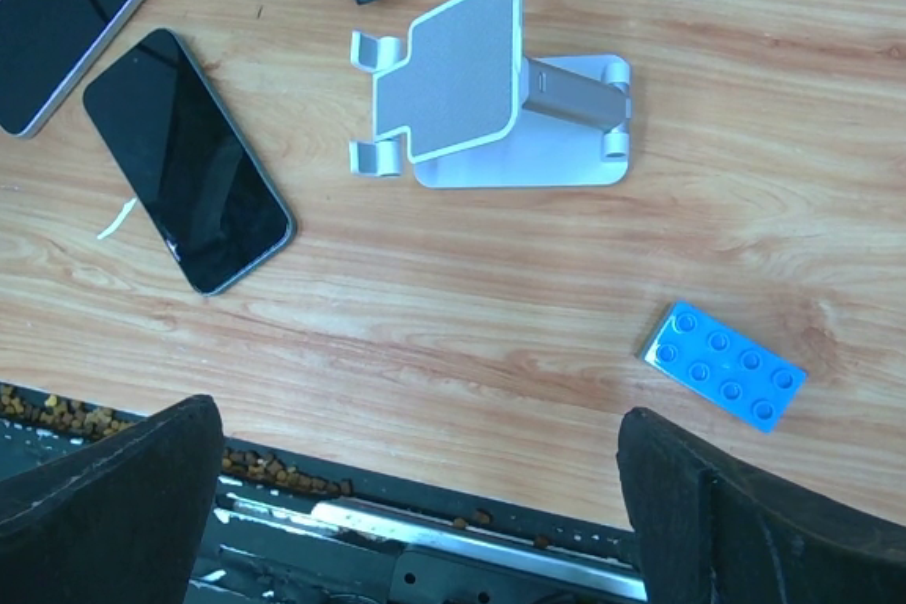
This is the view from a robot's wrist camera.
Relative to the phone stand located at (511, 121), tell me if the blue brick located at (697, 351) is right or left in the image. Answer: Right
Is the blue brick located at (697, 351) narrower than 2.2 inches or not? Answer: Yes
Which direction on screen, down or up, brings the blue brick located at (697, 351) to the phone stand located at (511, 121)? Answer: Up
